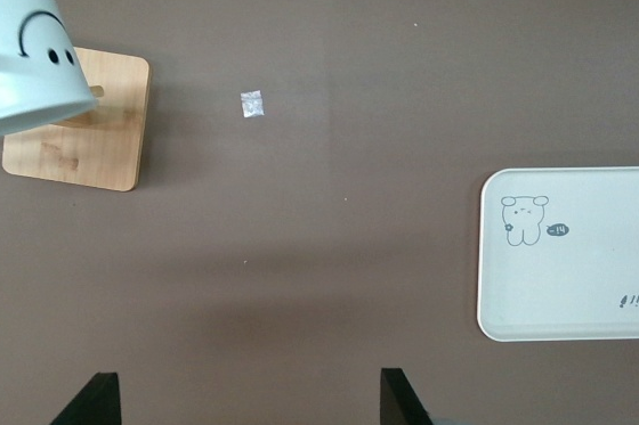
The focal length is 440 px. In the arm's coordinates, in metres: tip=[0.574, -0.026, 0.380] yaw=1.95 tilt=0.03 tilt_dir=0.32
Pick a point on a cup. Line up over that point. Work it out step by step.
Cup: at (7, 76)
Spot straight below the gripper: (273, 226)
Gap right in the image: about -0.145 m
Gap up in the image: about 0.132 m
Image right, in the arm's axes = (cos(yaw), sin(yaw)) = (cos(1.95), sin(1.95)) = (-0.370, 0.929)
Image up, in the arm's axes = (-sin(yaw), cos(yaw)) = (-0.929, -0.370)
Move = gap right * image right + gap up * image up = -0.145 * (-0.370, 0.929) + 0.132 * (-0.929, -0.370) = (-0.069, -0.184) m
Goal = tip + move = (0.574, -0.026) + (-0.069, -0.184) = (0.505, -0.210) m
Distance to move = sqrt((-0.069)^2 + (-0.184)^2) = 0.197 m
Lined up to begin with (within 0.02 m)? 0.197 >= 0.02, so no
